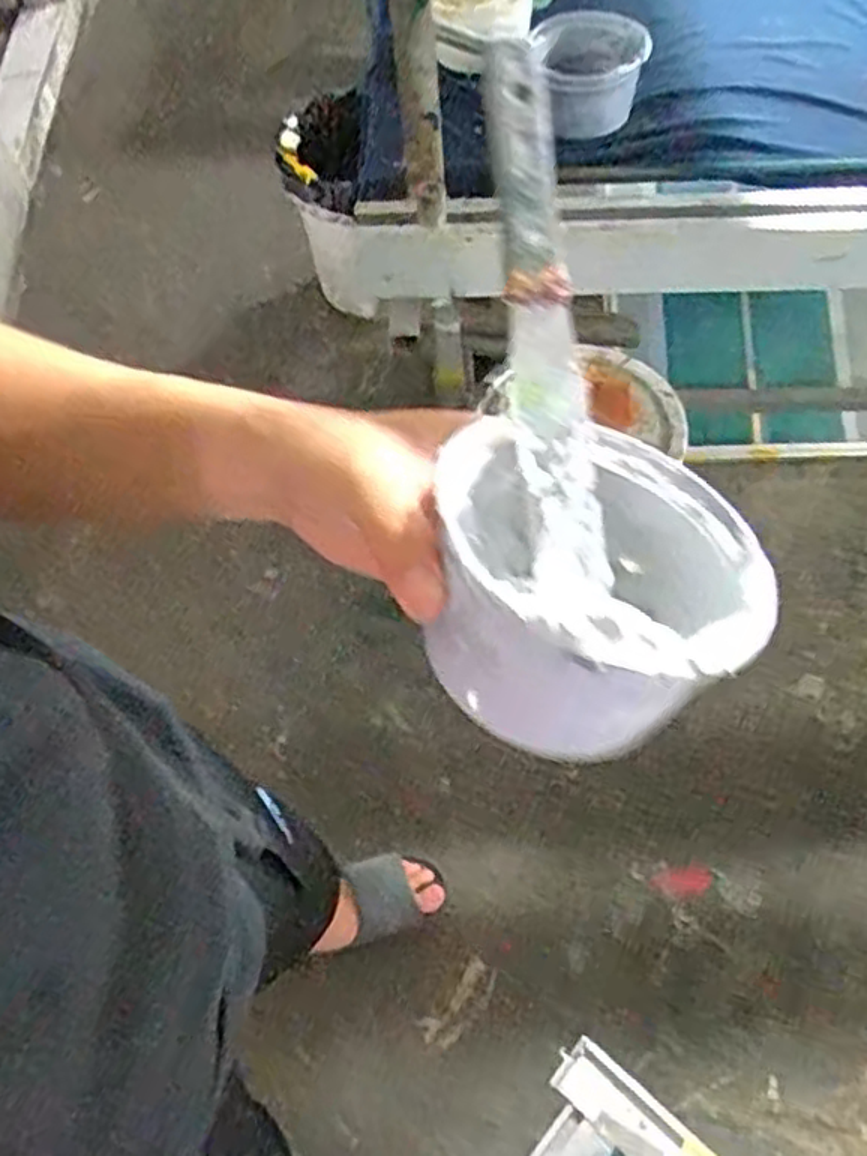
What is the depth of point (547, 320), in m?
0.326
